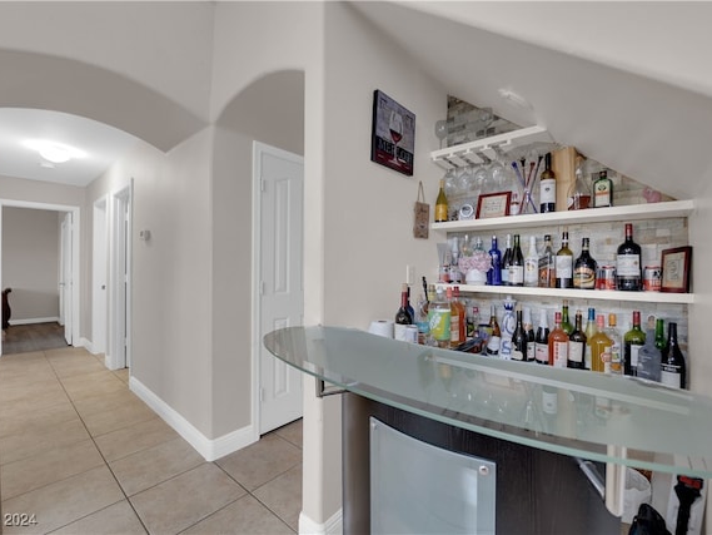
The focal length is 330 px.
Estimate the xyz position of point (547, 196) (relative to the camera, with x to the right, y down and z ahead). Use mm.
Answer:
(951, -354, 1602)

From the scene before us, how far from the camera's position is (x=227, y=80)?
2.04m

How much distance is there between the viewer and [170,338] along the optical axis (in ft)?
8.70

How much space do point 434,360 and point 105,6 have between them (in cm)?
242

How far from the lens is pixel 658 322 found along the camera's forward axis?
1.39 m

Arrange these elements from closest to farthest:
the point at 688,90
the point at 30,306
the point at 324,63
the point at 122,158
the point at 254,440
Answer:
the point at 688,90 < the point at 324,63 < the point at 254,440 < the point at 122,158 < the point at 30,306

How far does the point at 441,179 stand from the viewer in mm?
2078

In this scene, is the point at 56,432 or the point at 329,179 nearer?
the point at 329,179

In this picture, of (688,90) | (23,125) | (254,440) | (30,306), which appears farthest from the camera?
(30,306)

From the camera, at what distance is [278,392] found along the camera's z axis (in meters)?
2.60

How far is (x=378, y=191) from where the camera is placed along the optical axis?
5.51 feet

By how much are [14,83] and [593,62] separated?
2688 millimetres

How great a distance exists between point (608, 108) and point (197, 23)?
2.35 meters

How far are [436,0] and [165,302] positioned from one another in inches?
106

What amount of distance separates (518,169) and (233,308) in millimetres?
1995

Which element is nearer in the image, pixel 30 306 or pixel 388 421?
pixel 388 421

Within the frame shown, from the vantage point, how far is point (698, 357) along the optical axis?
1191 mm

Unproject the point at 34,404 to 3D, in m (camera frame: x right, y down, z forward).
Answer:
(-2.93, 1.24, 3.11)

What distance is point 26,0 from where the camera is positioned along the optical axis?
63.4 inches

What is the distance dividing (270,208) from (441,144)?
51.3 inches

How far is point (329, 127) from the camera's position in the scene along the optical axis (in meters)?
1.44

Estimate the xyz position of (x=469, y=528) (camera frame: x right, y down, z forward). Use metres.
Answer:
(0.26, 0.59, 0.74)

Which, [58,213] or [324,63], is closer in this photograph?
[324,63]
